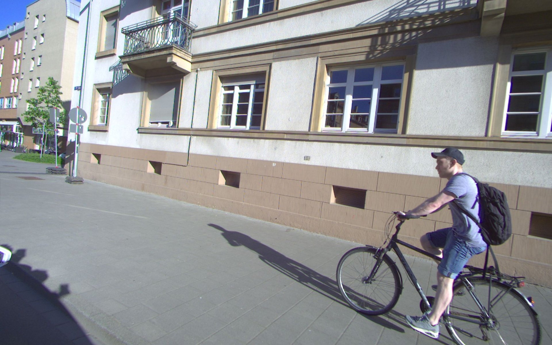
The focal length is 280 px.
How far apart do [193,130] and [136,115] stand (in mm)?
3426

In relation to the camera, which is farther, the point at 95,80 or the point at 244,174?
the point at 95,80

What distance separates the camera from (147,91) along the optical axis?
1082 cm

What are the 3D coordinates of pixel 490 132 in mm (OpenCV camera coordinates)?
(3900, -832, 5190)

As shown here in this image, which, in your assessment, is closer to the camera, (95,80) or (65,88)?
(95,80)

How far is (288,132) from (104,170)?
29.7 feet

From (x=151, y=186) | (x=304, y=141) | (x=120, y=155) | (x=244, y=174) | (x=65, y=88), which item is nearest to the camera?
(x=304, y=141)

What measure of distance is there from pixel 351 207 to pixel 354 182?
1.91 feet

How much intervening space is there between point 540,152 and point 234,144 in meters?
6.83

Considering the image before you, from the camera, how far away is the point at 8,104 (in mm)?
44170

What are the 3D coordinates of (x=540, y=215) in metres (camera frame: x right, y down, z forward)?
(4.65, 0.60, 5.02)

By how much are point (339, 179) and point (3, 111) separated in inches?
2344

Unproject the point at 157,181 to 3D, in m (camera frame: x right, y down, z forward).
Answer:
(-4.29, 0.04, 10.20)

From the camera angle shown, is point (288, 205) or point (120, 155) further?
point (120, 155)

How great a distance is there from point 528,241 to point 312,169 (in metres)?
4.97

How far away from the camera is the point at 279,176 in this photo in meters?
7.50

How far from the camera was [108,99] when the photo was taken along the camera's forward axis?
1267cm

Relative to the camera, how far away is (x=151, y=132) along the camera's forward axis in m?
10.5

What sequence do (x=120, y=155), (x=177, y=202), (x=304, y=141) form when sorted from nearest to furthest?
1. (x=304, y=141)
2. (x=177, y=202)
3. (x=120, y=155)

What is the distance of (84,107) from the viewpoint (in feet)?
43.5

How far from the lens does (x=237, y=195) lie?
27.1ft

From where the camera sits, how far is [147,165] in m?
10.6

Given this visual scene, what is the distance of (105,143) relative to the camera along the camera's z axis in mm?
12201
